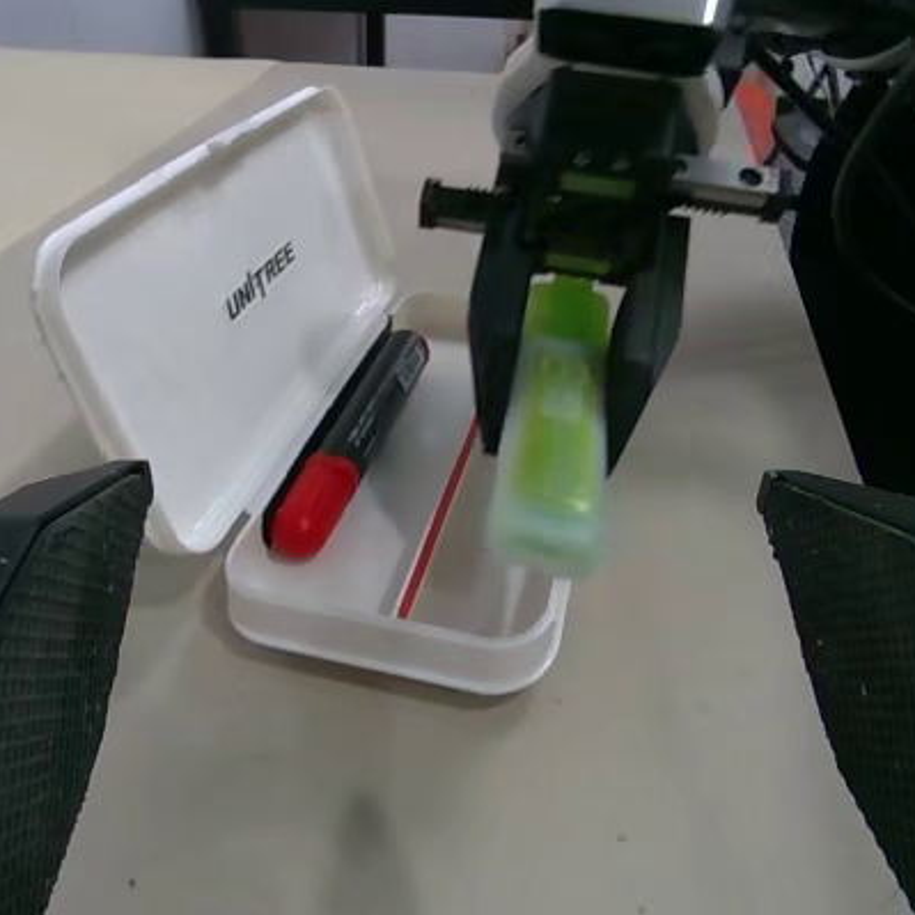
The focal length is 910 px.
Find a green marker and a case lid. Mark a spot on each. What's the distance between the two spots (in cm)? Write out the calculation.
Green marker: pixel (546, 519), depth ~ 18.0 cm
Case lid: pixel (209, 301), depth ~ 25.7 cm
Offset across the image ~ 9.9 cm
Depth offset = 25.7 - 18.0 = 7.7 cm
Total distance = sqrt(offset across the image**2 + depth offset**2) = sqrt(9.9**2 + 7.7**2) = 12.5 cm
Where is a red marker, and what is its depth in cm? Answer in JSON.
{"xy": [329, 482], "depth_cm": 25.6}
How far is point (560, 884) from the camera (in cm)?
17.1
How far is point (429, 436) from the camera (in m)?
0.312
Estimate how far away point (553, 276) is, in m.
0.243
